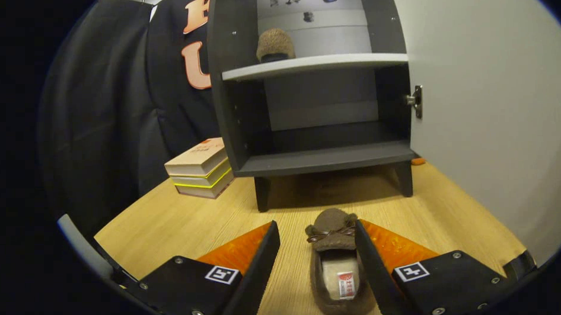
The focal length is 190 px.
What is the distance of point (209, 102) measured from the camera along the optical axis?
0.789 meters

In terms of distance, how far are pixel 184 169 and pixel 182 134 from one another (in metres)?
0.531

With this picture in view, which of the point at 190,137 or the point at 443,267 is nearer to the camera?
the point at 443,267

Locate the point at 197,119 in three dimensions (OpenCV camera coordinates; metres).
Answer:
(-0.387, -0.188, 0.826)

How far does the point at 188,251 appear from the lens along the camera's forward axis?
0.273 metres

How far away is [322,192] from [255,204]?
5.31 inches

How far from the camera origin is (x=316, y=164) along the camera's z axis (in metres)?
0.281

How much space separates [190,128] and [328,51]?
755 millimetres

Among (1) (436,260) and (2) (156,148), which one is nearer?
(1) (436,260)

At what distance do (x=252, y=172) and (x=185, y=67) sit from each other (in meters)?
0.779

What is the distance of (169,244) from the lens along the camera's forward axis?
29.5 centimetres

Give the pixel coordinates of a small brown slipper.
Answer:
(338,263)

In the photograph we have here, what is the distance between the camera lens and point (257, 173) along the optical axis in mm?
298

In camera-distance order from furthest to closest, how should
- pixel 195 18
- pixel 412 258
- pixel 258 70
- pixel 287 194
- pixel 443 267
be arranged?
pixel 195 18
pixel 287 194
pixel 258 70
pixel 412 258
pixel 443 267

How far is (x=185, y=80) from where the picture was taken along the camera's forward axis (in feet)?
2.509

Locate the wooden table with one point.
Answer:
(179, 219)

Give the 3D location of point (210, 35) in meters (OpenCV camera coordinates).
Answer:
(-0.114, -0.198, 0.216)

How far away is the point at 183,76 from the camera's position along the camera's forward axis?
75.9cm

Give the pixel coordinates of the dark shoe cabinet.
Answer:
[316,71]

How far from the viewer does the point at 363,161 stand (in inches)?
10.45
